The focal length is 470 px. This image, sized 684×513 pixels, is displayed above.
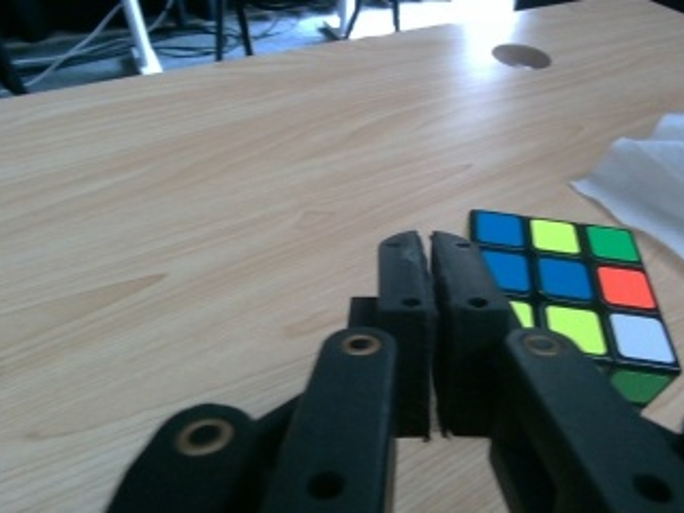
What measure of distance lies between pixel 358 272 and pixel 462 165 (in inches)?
4.15

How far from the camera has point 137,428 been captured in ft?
0.535

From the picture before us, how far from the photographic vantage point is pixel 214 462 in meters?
0.054

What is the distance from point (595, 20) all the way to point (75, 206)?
48.0cm

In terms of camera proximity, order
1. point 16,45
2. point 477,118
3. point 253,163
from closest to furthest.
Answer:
point 253,163
point 477,118
point 16,45

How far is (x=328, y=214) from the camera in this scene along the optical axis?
239mm

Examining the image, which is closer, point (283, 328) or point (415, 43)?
point (283, 328)

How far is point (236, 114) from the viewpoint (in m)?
0.305

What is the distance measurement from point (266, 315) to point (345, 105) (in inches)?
6.97

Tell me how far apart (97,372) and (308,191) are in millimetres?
129

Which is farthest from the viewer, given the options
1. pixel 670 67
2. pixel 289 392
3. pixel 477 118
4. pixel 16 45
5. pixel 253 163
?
pixel 16 45

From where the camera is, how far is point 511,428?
70 millimetres

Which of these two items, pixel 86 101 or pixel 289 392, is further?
pixel 86 101

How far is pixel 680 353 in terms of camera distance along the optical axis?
0.590 ft

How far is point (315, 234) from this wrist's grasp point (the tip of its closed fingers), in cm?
12.2

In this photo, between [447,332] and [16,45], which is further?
[16,45]

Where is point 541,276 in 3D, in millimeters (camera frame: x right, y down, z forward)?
(60, 6, 134)

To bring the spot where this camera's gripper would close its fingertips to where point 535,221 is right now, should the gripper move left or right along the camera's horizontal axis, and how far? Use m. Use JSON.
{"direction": "right", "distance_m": 0.046}

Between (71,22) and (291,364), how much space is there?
200.5 centimetres

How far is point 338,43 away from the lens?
38.4 cm

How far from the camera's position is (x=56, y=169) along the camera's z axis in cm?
26.3

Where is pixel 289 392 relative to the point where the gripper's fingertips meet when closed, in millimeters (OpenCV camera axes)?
(-38, 42, 59)

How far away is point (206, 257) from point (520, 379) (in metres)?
0.177

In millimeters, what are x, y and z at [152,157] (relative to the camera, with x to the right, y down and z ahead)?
(-106, -56, 271)

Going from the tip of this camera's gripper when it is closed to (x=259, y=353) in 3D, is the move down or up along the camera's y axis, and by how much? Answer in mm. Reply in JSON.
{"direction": "down", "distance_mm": 30}

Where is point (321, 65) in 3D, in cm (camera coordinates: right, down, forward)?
(-1.5, -14.6, 35.6)

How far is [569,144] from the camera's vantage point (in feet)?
0.938
